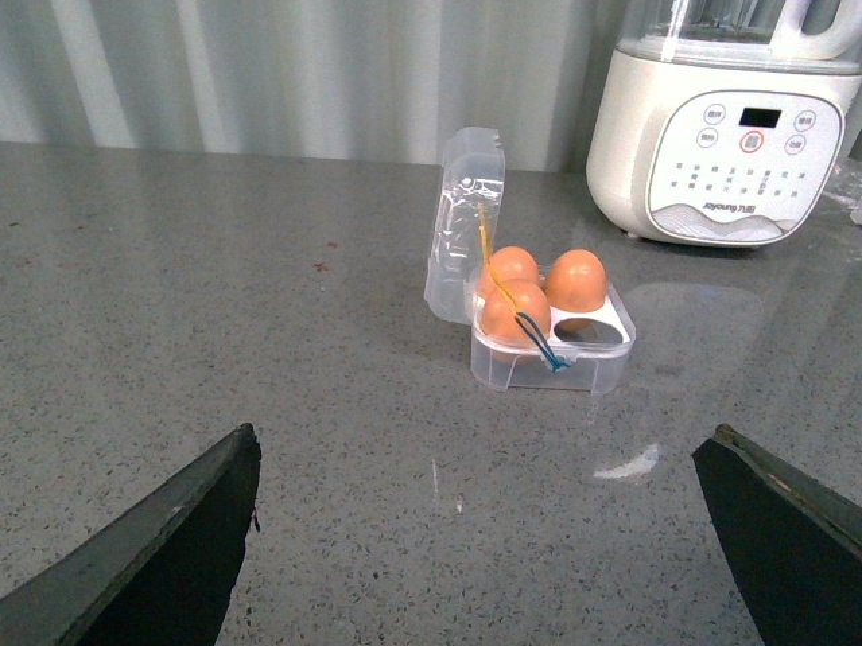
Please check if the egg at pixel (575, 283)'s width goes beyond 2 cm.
Yes

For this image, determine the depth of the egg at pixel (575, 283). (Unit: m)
0.348

